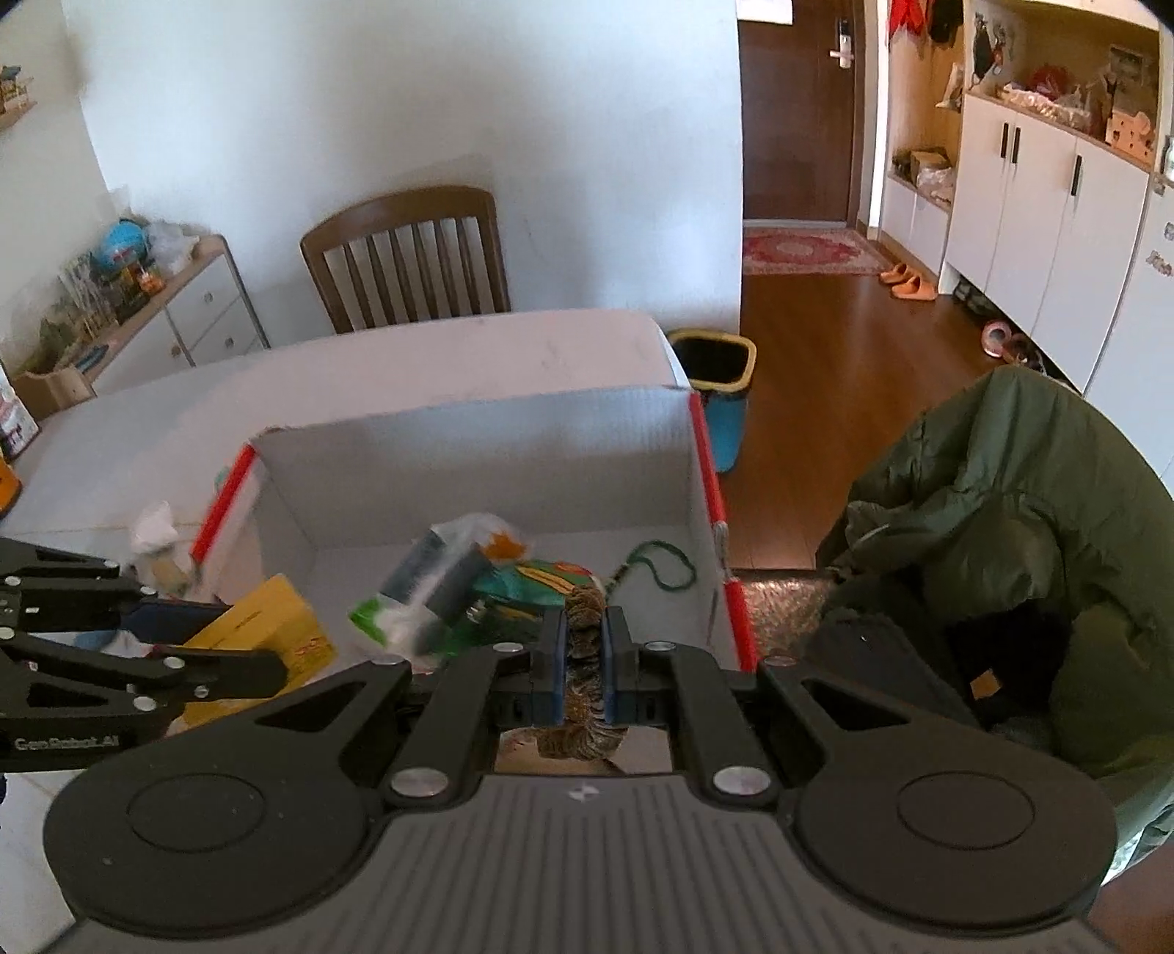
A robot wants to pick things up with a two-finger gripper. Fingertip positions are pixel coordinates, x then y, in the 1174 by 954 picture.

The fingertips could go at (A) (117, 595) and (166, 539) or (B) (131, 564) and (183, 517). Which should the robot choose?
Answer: B

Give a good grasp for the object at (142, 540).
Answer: [[133, 565], [182, 510]]

